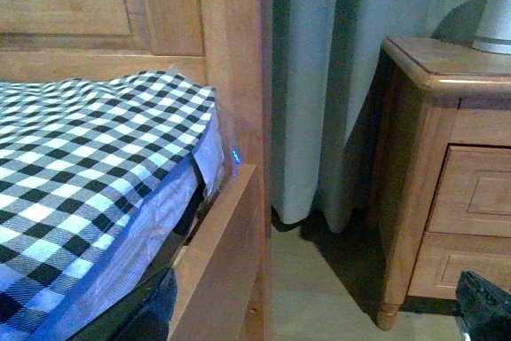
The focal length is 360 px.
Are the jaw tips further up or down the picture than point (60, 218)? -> down
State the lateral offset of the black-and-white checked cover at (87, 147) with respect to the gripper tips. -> 14.4 cm left
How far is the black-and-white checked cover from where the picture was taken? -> 24.2 cm
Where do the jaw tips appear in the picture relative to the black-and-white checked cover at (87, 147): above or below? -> below
